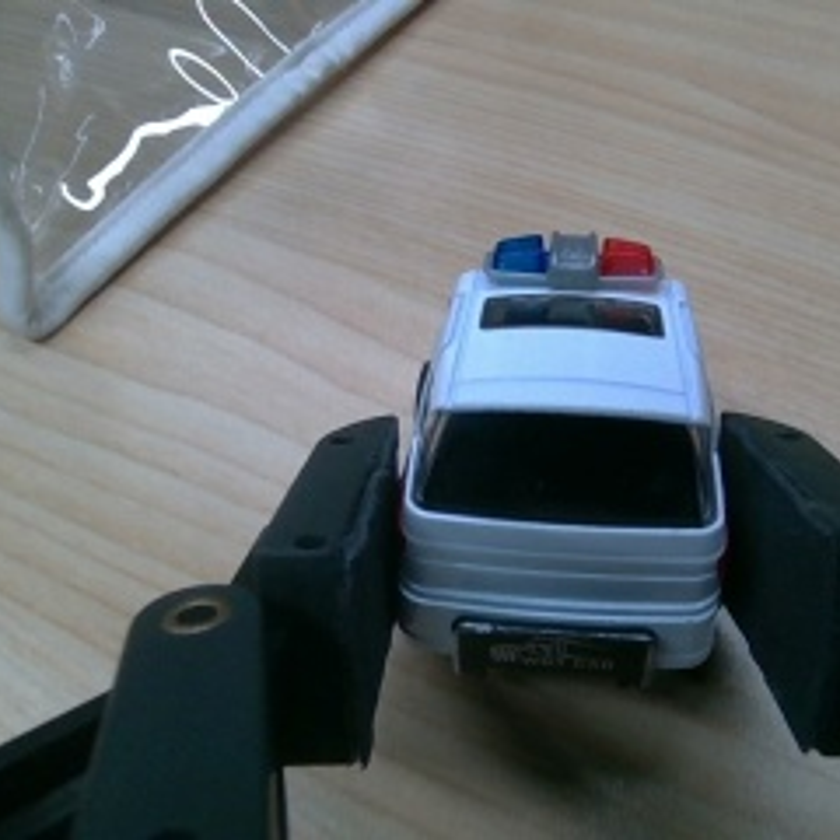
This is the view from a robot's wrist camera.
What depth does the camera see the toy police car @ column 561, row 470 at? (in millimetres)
80 millimetres.
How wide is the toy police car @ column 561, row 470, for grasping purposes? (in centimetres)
3.2 centimetres.
